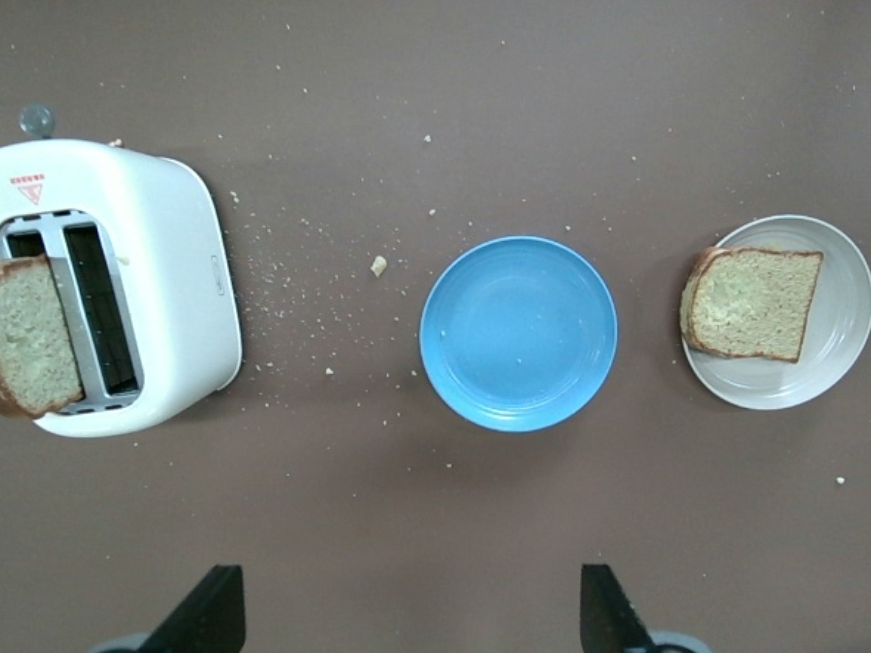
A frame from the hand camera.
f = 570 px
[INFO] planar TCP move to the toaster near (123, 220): Left: 226 millimetres / up: 141 millimetres
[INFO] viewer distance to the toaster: 409 millimetres
